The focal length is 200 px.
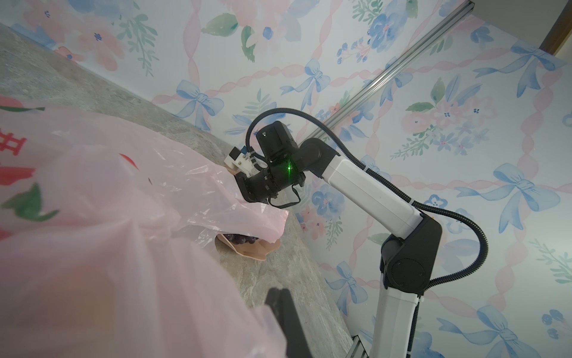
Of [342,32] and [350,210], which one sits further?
[350,210]

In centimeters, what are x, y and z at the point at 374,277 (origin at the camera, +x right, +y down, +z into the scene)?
(33.6, 32.5, 72.7)

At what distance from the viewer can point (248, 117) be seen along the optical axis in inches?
28.80

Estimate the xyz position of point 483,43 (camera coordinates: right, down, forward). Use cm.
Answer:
(70.1, -45.1, 69.2)

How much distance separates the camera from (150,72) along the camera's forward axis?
49.3cm

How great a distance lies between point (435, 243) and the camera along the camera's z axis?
331 millimetres

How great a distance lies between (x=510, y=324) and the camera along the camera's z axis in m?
0.534

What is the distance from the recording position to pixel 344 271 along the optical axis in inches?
30.95

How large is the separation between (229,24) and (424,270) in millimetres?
644

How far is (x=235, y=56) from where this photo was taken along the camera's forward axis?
0.555 metres

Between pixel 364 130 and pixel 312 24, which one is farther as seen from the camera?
pixel 364 130

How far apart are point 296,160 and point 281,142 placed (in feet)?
0.156

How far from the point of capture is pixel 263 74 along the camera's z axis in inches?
24.80

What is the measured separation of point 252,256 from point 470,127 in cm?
79.4

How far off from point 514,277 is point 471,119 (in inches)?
17.91

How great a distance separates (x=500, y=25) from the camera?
0.677 m

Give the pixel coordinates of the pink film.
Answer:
[108,216]

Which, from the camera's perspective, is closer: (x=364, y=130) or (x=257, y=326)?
(x=257, y=326)
